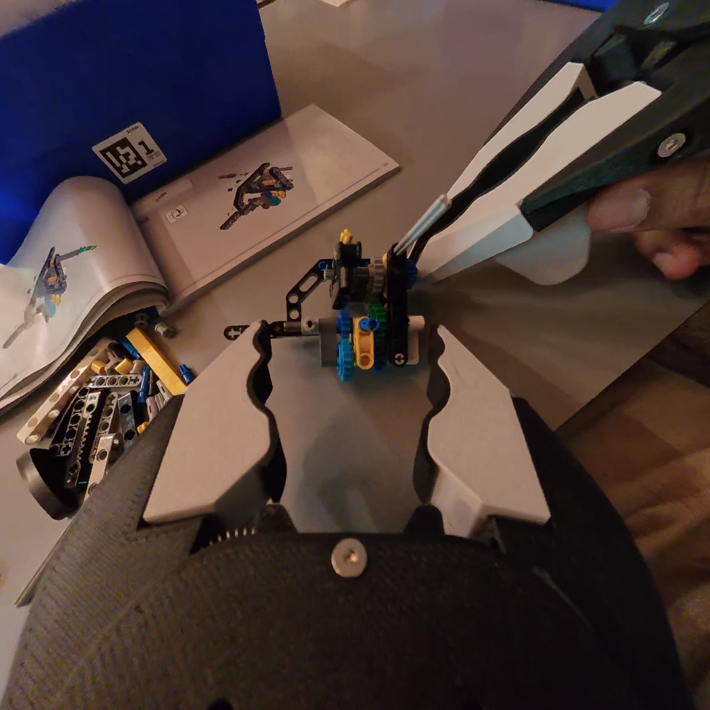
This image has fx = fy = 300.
**Question:** Based on this photo, what's the distance between point [3, 170] and point [631, 353]?
[1] 15.3in [2] 9.0in
**Answer:** 1

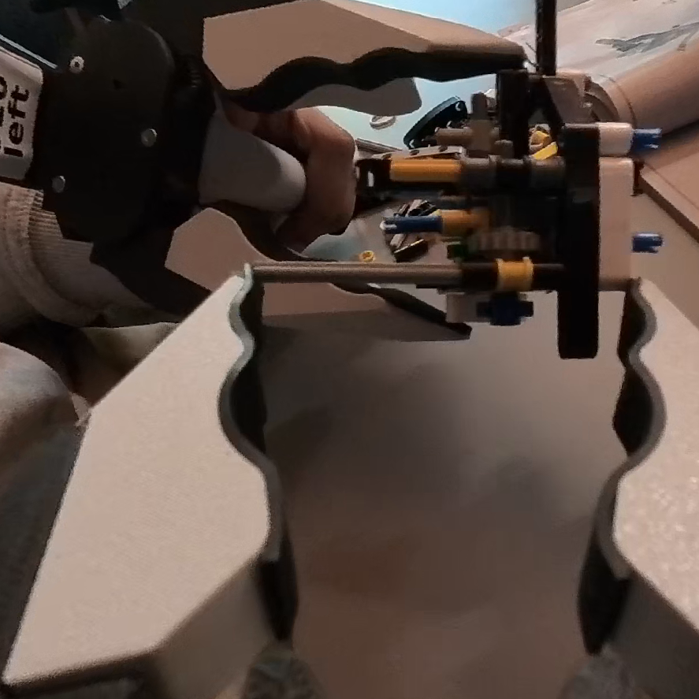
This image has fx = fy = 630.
**Question:** Based on this photo, what's the distance between point [390, 679] and point [227, 116]?
[1] 7.4in [2] 10.6in [3] 15.1in [4] 21.6in
**Answer:** 1

